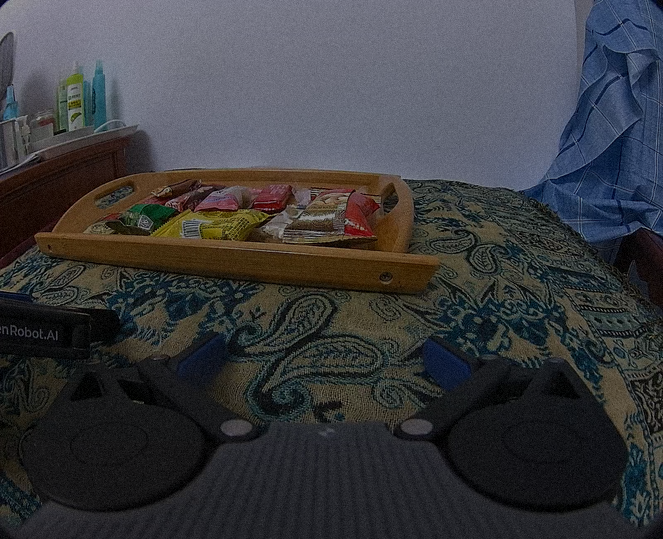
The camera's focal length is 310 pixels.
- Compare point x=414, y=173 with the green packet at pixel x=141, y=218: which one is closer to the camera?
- The green packet at pixel x=141, y=218.
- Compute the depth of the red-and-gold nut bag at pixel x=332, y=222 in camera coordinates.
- 21.1 cm.
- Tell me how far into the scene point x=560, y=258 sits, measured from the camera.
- 26.4 cm.
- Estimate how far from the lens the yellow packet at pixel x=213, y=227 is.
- 21.7 cm.
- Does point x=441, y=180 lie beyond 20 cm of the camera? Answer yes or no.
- Yes.
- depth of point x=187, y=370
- 9.2 cm.
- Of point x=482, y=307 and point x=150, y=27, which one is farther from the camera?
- Point x=150, y=27.
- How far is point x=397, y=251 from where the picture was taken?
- 19.6 cm.
